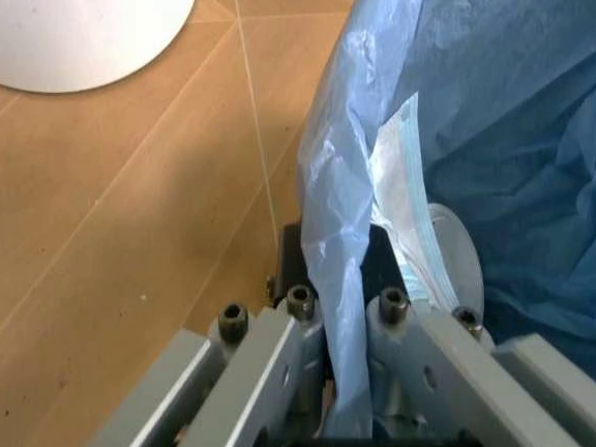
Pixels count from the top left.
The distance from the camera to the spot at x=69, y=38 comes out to 353 millimeters.
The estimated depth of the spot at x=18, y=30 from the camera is 334 millimeters.
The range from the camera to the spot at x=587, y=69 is 180 millimeters.
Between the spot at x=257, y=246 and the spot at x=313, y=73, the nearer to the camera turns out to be the spot at x=257, y=246.
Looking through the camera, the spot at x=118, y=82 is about 429 millimeters away.
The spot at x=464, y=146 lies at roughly 228 millimeters from the camera.
